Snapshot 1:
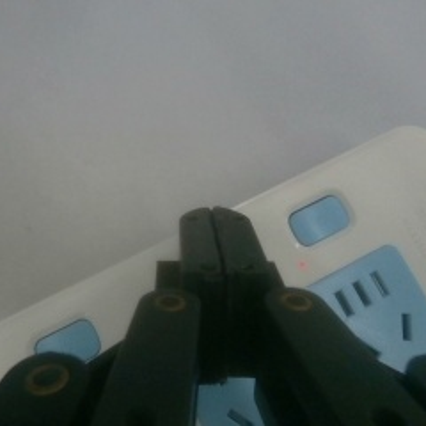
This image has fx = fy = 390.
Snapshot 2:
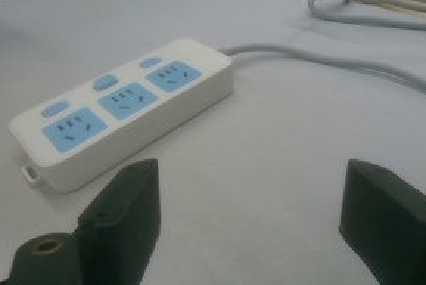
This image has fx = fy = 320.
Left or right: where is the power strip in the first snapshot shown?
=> Right
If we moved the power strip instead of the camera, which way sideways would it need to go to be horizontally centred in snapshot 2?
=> Right
